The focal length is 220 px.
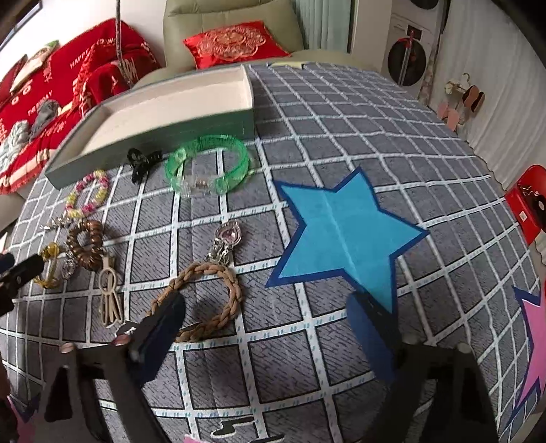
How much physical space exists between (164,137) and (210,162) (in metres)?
0.058

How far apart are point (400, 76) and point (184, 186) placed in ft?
5.723

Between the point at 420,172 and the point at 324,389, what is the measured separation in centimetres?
22.1

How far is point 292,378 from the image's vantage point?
0.097 m

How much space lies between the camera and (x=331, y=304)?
0.122 meters

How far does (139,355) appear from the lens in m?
0.055

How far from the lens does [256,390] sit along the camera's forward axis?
9.2cm

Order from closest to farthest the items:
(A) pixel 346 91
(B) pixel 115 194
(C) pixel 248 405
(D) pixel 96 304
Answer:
(C) pixel 248 405 → (D) pixel 96 304 → (B) pixel 115 194 → (A) pixel 346 91

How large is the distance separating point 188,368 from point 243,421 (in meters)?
0.045

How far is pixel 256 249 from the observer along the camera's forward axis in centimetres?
14.3

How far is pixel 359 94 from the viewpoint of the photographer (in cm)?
30.9

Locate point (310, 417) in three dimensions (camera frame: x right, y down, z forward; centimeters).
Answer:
(2.2, 10.6, 8.2)

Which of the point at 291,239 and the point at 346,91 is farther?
the point at 346,91

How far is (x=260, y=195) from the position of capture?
0.559 feet

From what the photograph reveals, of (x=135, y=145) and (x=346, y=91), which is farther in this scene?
(x=346, y=91)

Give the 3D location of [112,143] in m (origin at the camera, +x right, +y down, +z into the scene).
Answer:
(-0.166, -0.085, 0.173)

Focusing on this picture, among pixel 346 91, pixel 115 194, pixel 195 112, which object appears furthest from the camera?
pixel 346 91

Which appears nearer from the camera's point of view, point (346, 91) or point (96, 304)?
point (96, 304)

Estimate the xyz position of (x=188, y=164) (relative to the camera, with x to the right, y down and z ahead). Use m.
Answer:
(-0.081, -0.056, 0.195)

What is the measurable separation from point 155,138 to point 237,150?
8.6cm

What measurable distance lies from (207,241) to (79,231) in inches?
5.09

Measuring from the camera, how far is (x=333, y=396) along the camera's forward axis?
3.49 inches

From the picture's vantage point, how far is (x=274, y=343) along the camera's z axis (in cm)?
10.9
